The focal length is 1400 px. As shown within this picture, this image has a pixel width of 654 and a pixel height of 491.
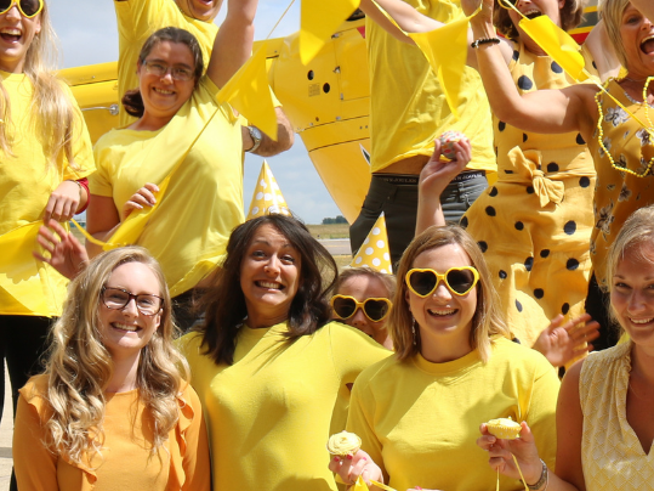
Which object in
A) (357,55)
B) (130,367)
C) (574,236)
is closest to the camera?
(130,367)

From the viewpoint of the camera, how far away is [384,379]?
3332 millimetres

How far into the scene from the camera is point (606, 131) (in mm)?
3735

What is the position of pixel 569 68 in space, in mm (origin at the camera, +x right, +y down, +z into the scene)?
(692, -503, 3960)

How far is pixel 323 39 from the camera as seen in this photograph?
159 inches

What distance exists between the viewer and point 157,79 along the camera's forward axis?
4.15 meters

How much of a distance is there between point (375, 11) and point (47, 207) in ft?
3.56

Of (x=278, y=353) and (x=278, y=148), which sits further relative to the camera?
(x=278, y=148)

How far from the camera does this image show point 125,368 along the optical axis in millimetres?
3467

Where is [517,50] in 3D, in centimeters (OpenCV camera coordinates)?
(57, -58, 415)

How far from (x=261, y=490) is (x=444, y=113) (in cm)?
150

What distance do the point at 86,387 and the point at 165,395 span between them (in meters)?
0.19

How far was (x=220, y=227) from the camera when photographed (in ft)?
13.4

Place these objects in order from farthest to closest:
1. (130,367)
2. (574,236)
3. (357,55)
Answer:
1. (357,55)
2. (574,236)
3. (130,367)

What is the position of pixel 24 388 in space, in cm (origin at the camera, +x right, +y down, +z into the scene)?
(-76, 36, 358)

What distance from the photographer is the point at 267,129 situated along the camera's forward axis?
4164 mm

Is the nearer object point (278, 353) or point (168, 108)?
point (278, 353)

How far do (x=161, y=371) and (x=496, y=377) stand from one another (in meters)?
0.82

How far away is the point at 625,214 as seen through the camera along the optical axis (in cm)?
370

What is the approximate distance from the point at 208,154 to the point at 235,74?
24 centimetres

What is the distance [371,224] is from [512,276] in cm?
64

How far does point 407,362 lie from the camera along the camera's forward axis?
3.33m

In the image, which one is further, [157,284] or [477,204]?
[477,204]
